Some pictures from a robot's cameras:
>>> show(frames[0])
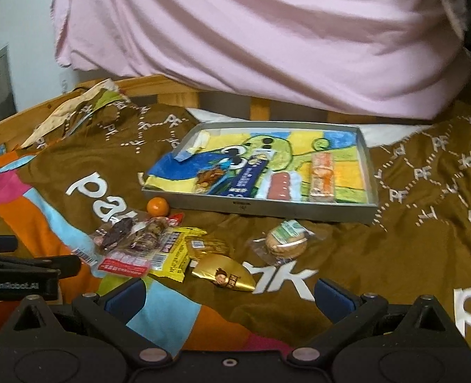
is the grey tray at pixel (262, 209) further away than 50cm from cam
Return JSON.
{"result": false}
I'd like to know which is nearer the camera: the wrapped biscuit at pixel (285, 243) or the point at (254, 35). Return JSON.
{"result": "wrapped biscuit at pixel (285, 243)"}
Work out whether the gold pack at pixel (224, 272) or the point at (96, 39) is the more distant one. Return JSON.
{"result": "point at (96, 39)"}
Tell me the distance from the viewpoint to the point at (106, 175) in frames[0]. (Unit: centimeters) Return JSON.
{"result_cm": 41.1}
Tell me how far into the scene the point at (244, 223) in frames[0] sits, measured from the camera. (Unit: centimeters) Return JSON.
{"result_cm": 36.3}
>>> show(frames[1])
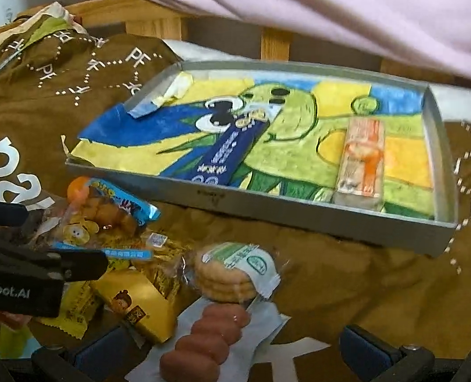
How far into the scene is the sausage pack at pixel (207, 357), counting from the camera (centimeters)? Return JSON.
{"result_cm": 15.3}
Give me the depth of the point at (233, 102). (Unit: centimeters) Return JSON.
{"result_cm": 41.1}
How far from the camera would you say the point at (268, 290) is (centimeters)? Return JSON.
{"result_cm": 19.9}
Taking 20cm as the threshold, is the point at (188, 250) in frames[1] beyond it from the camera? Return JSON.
{"result": true}
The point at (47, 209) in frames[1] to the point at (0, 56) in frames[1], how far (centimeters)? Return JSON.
{"result_cm": 32.2}
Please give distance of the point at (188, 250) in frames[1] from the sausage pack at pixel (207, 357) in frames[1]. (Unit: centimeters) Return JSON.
{"result_cm": 9.5}
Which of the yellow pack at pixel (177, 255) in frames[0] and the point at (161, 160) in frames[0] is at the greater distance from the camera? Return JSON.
{"result": "point at (161, 160) in frames[0]"}
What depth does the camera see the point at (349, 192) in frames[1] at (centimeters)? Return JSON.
{"result_cm": 22.4}
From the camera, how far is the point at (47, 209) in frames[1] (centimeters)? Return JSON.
{"result_cm": 27.7}
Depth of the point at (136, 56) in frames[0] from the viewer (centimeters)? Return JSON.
{"result_cm": 64.9}
